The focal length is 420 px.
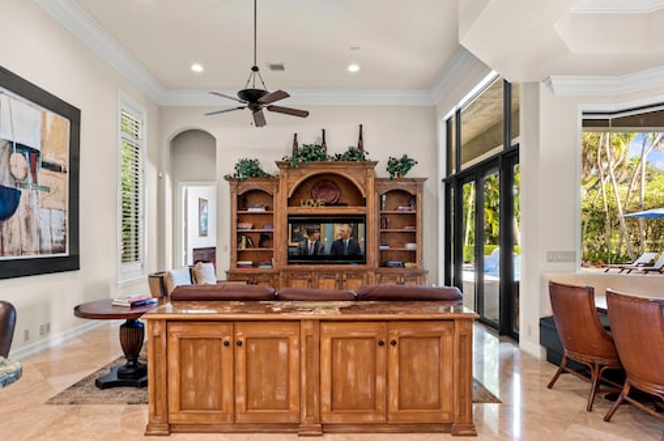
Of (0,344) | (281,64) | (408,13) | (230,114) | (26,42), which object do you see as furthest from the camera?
(230,114)

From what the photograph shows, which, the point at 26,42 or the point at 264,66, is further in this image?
the point at 264,66

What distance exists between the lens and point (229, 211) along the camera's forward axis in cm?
732

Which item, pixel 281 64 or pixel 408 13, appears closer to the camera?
pixel 408 13

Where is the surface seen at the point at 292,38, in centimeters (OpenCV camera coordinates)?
(-54, -236, 553)

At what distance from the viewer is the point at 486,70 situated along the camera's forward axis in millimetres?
5577

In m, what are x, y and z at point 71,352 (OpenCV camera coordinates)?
(-2.80, 1.42, 4.21)

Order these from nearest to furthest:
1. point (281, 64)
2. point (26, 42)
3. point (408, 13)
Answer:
point (26, 42), point (408, 13), point (281, 64)

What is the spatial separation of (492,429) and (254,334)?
5.47 feet

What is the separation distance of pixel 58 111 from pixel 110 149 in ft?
3.94

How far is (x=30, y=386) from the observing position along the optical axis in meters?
3.23

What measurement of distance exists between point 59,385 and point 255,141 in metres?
5.11

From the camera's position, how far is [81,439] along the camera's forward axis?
8.01 feet

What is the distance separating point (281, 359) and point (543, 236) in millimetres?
3274

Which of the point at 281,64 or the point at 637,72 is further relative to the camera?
the point at 281,64

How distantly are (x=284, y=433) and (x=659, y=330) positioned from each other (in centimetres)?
230

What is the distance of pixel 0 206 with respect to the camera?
3.65m

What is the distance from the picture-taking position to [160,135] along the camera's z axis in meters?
7.42

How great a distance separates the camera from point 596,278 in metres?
4.35

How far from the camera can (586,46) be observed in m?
3.96

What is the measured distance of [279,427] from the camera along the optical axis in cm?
256

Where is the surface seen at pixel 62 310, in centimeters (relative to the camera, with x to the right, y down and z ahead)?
(-310, 103, 452)

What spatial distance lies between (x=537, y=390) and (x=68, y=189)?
5177 millimetres
